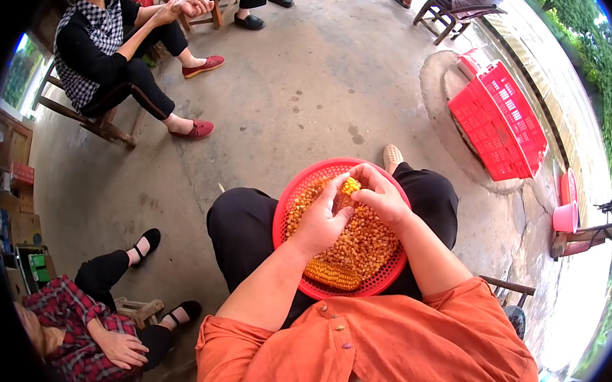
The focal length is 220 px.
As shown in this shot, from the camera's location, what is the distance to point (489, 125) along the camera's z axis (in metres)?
0.749

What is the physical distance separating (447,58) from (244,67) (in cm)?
137.4

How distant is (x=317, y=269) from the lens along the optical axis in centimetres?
42.6

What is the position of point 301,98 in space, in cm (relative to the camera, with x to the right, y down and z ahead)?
(-2.5, -42.6, 93.9)

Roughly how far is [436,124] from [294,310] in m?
1.111

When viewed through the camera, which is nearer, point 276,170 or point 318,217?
point 318,217

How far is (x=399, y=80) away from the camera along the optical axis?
1.006m

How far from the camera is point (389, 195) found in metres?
0.357

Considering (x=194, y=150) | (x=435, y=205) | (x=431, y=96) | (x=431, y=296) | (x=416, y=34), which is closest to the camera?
(x=431, y=296)

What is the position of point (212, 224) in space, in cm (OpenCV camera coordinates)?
(-18.9, 6.9, 40.3)

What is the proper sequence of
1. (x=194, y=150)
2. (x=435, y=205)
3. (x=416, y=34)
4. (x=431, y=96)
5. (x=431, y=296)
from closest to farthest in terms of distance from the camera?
(x=431, y=296)
(x=435, y=205)
(x=194, y=150)
(x=431, y=96)
(x=416, y=34)

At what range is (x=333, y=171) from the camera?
0.471 metres

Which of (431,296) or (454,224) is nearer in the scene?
(431,296)

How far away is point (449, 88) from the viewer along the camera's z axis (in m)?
0.982

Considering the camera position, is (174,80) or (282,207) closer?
(282,207)

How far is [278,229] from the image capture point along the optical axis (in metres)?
0.426

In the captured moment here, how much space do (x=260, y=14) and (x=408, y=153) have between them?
4.131 ft

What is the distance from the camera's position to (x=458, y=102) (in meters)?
0.863

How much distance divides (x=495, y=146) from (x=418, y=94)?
0.523 meters

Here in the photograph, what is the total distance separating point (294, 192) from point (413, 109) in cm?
87.2

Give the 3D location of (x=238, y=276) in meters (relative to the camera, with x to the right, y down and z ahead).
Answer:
(-0.127, 0.160, 0.369)

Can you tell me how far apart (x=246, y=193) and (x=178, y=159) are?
64.9 centimetres

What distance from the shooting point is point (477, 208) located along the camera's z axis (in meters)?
0.931
